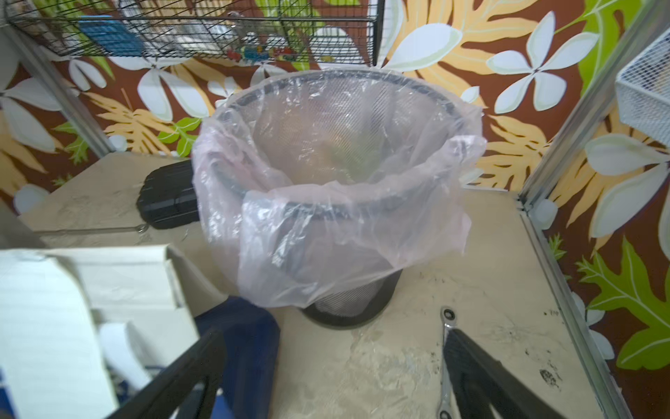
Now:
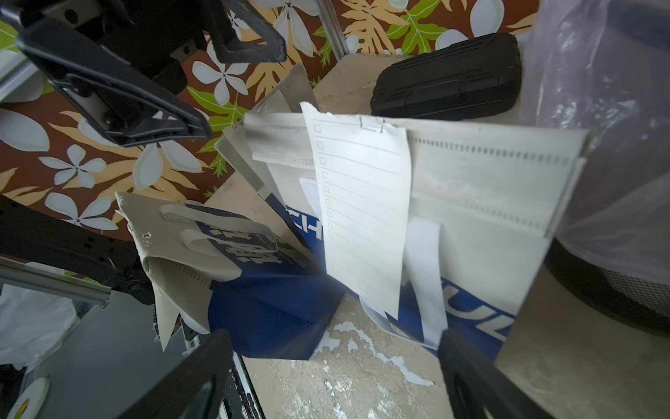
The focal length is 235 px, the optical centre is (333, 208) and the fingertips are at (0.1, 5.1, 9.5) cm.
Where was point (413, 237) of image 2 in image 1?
[107, 341]
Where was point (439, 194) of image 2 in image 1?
[110, 300]
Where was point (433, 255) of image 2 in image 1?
[127, 351]
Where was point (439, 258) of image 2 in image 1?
[135, 352]
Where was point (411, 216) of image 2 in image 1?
[98, 324]
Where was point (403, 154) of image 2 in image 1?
[66, 276]
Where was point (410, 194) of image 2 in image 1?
[88, 307]
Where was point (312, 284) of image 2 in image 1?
out of view
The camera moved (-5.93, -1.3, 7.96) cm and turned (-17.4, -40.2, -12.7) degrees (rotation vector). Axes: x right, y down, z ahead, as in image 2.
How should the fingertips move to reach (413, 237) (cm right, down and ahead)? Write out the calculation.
Match in image 1: (107, 341)
Lens distortion: small
With the camera's turn undone = (107, 341) rotated by (17.4, 40.2, 12.7) degrees = (316, 214)
Parallax in x = 316 - 413 = -97 px
Pixels from centre = 316 - 333 = -17 px
Depth = (focal length * move right - pixels from centre * move ahead) / parallax = (235 * (-5.93) - (-17) * 7.96) / (-97) = (-1393.55 - (-135.32)) / (-97) = -1258.23 / (-97) = 13.0 cm
Right of the camera = (x - centre x) * depth / focal length = (413 - 333) * 13.0 / 235 = 4.4 cm
Down from the camera = (y - centre y) * depth / focal length = (237 - 208) * 13.0 / 235 = 1.6 cm
Offset = (right, down, depth) - fingertips = (4.4, 1.6, 13.0) - (0.1, 5.1, 9.5) = (4.3, -3.5, 3.5) cm
Between the fingers? no
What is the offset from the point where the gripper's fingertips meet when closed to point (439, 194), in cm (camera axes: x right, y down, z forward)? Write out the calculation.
Match in image 1: (110, 300)
Lens distortion: small
With the camera's turn undone = (110, 300) rotated by (17.4, 40.2, 12.7) degrees = (319, 188)
Parallax in x = 319 - 439 = -120 px
Pixels from centre = 319 - 333 = -14 px
Depth = (focal length * move right - pixels from centre * move ahead) / parallax = (235 * (-5.93) - (-14) * 7.96) / (-120) = (-1393.55 - (-111.44)) / (-120) = -1282.11 / (-120) = 10.7 cm
Right of the camera = (x - centre x) * depth / focal length = (439 - 333) * 10.7 / 235 = 4.8 cm
Down from the camera = (y - centre y) * depth / focal length = (194 - 208) * 10.7 / 235 = -0.6 cm
Offset = (right, down, depth) - fingertips = (4.8, -0.6, 10.7) - (0.1, 5.1, 9.5) = (4.7, -5.7, 1.2) cm
Between the fingers? no
